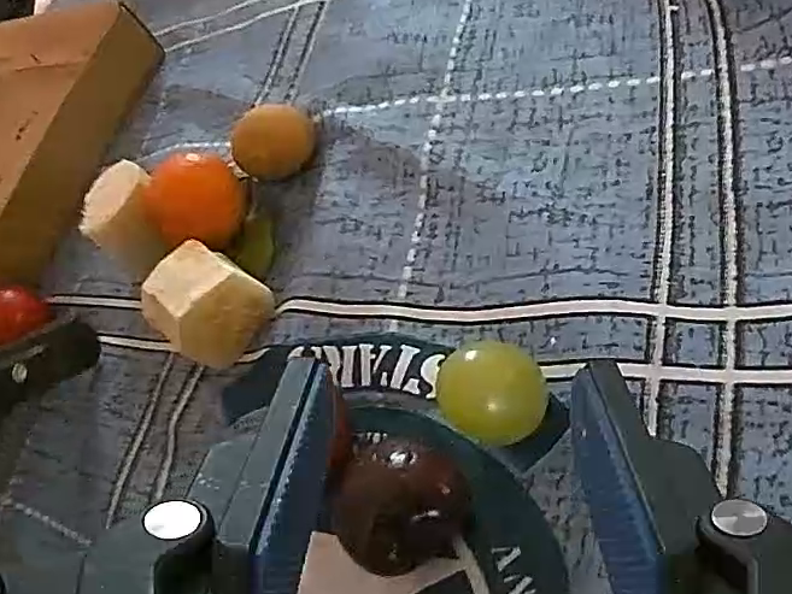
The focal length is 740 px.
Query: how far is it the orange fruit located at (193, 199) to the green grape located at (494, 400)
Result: 126 millimetres
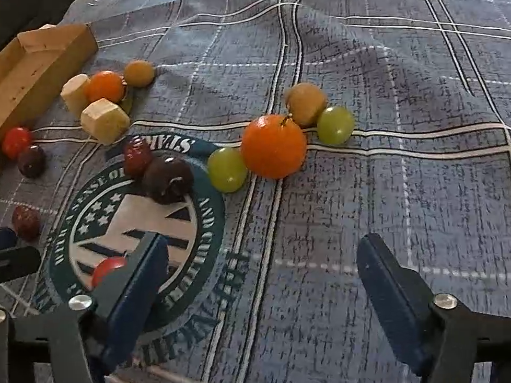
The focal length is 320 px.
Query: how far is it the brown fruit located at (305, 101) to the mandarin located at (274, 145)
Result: 43 millimetres
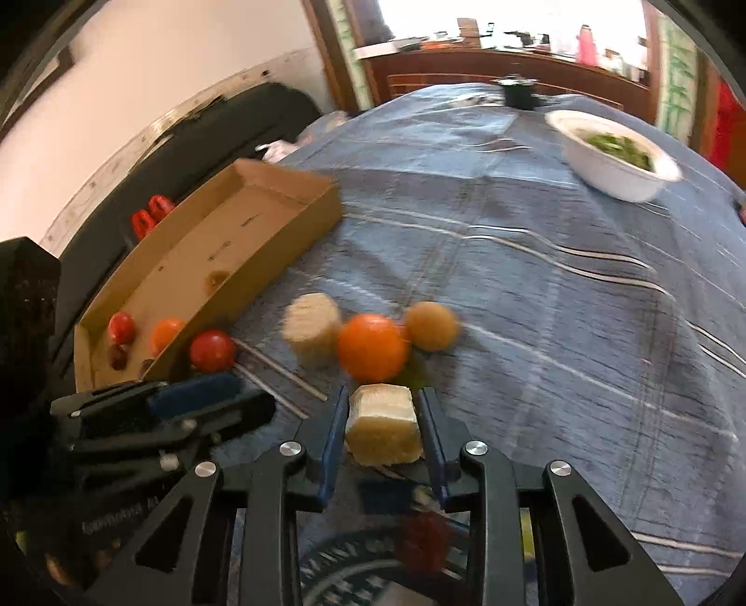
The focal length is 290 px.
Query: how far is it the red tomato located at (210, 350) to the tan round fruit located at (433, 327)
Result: 134 millimetres
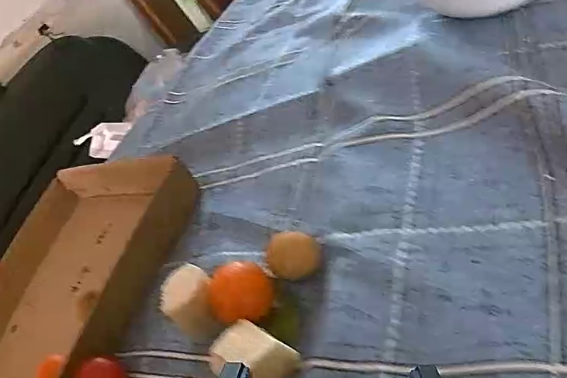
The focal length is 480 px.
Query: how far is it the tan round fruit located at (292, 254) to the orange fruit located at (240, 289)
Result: 31 millimetres
